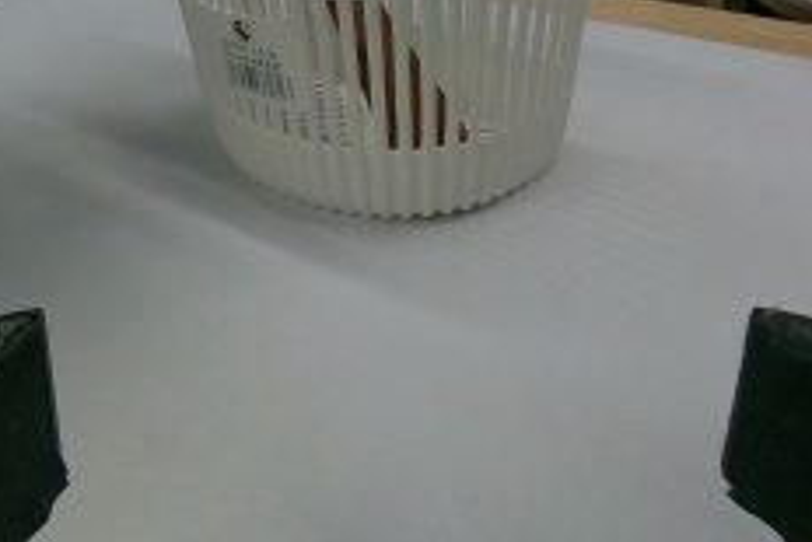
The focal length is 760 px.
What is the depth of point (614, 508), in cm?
17.9
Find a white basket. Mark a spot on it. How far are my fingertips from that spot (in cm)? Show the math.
Where the fingertips would meet: at (384, 337), depth ~ 11.2 cm
White basket: at (383, 33), depth ~ 23.5 cm
Ahead = object depth - fingertip depth = 23.5 - 11.2 = 12.3 cm
Right of the fingertips ~ 1.0 cm
Down from the fingertips ~ -8.7 cm
Distance = sqrt(ahead**2 + right**2 + down**2) = sqrt(12.3**2 + 1.0**2 + (-8.7)**2) = 15.1 cm
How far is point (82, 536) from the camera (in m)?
0.188
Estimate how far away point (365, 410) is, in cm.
21.0
